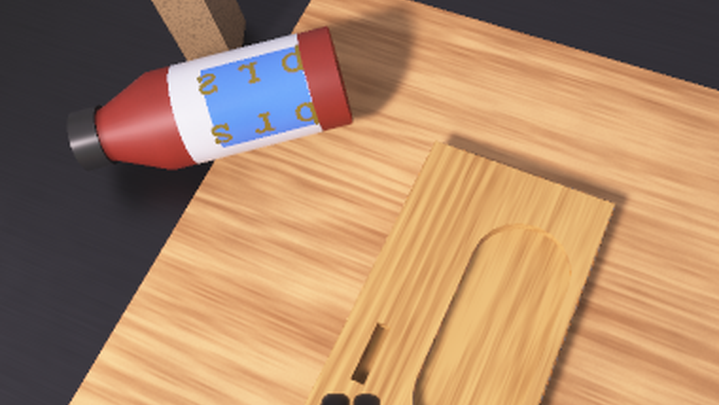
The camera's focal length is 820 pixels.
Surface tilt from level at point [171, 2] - 90°
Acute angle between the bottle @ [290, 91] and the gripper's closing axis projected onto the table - 14°
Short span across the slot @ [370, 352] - 6mm
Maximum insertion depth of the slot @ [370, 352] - 7mm
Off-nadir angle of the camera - 26°
